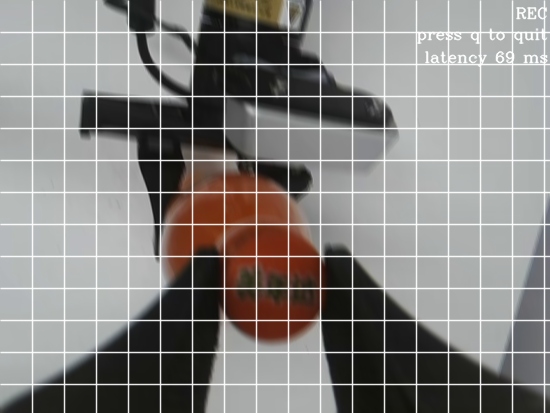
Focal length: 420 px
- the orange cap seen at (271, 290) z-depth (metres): 0.104
